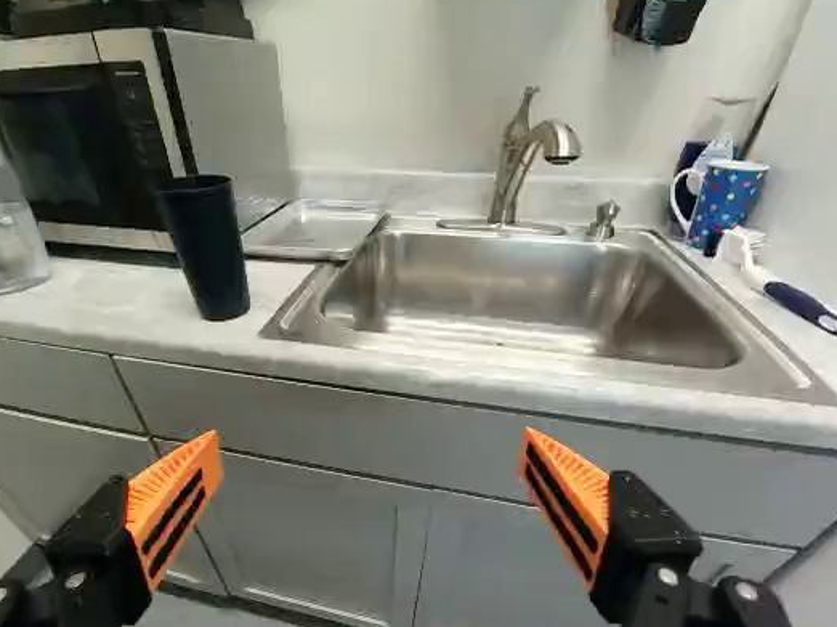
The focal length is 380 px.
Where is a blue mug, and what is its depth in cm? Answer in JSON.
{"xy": [725, 196], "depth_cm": 64.0}
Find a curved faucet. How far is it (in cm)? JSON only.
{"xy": [520, 164], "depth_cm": 68.5}
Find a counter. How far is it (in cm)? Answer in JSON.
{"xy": [80, 311], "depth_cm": 54.1}
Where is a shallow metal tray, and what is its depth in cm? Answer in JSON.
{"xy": [311, 230], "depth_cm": 80.9}
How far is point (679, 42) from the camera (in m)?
0.61
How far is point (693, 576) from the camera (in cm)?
54.1
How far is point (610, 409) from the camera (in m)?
0.40
